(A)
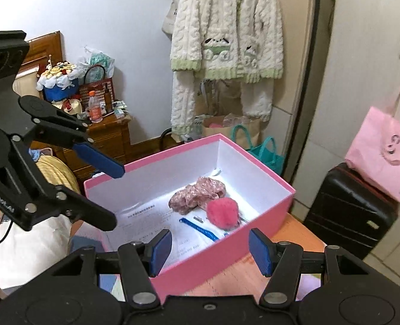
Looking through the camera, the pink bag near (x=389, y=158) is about 58.5 centimetres away.
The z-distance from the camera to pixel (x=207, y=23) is 78.2 centimetres.
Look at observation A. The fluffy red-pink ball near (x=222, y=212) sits 35.3 centimetres from the camera.
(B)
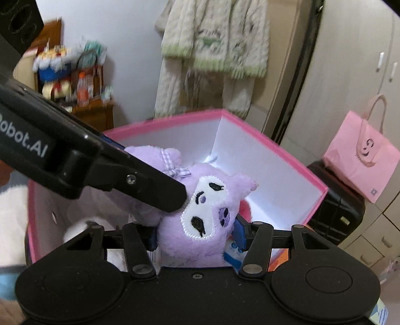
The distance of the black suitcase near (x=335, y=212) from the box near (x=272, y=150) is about 59.1 centimetres.
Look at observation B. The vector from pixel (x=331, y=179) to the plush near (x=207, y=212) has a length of 74.4 centimetres.
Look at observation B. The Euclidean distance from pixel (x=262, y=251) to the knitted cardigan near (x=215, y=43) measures 83.6 centimetres.
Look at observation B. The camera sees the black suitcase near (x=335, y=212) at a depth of 57.6 centimetres.
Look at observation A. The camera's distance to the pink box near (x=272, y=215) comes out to 31.6 centimetres.
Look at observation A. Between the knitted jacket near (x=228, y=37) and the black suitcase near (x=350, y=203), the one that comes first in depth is the black suitcase.
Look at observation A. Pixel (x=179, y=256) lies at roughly 34.2 centimetres from the camera.
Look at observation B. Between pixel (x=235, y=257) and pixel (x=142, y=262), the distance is 16.6 centimetres.
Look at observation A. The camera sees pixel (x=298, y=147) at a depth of 116.2 centimetres.
